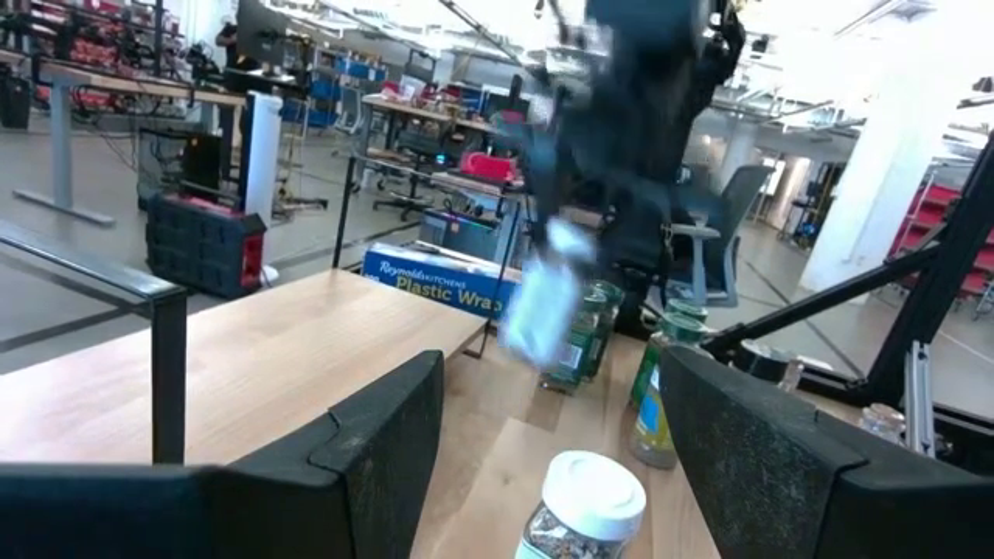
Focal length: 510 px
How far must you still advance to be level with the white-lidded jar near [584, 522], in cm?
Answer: Still 6.6 centimeters.
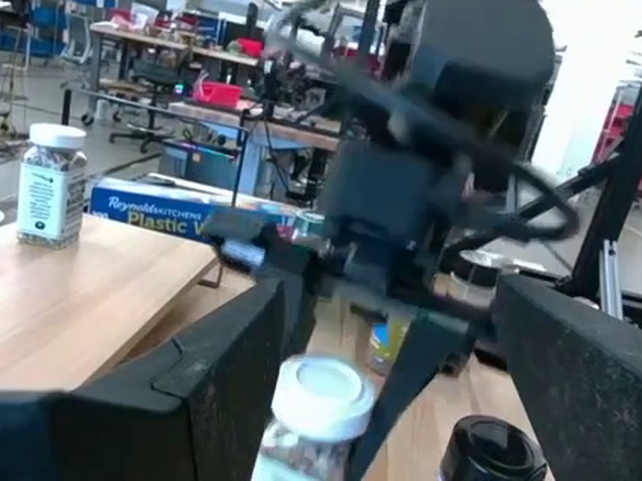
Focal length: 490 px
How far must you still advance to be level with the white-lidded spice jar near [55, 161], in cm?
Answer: Still 33.5 centimeters.
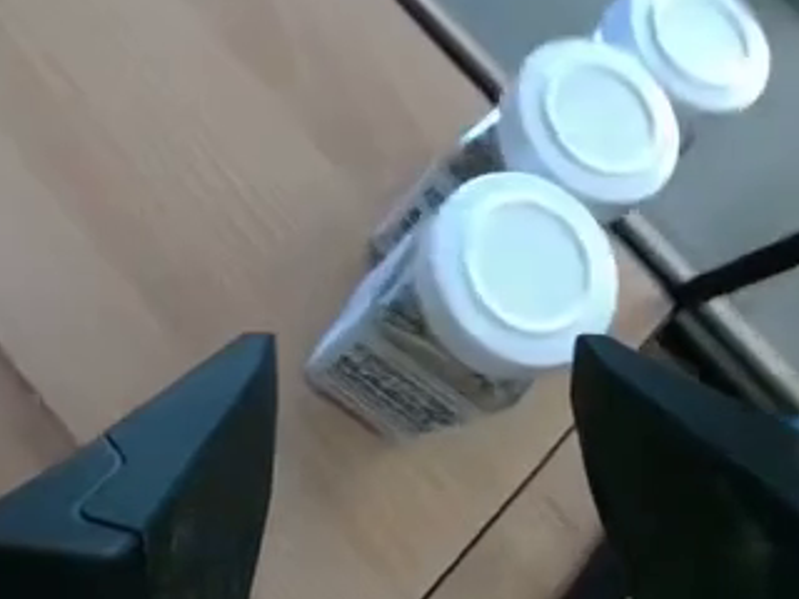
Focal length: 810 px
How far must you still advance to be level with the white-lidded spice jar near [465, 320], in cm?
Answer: Still 5.6 centimeters.
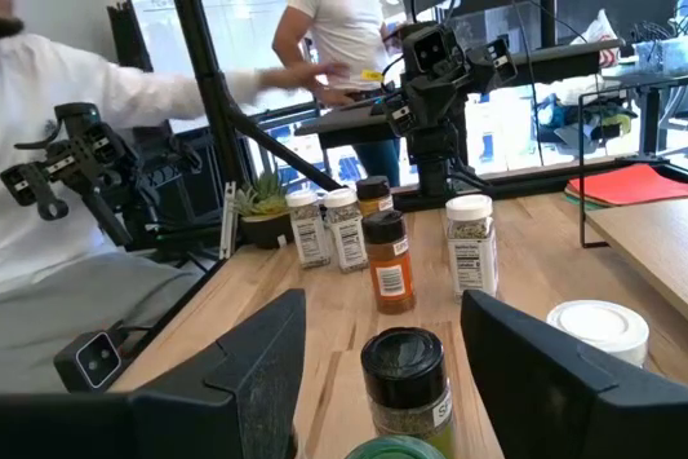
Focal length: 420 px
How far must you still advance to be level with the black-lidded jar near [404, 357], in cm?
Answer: Still 7.8 centimeters.
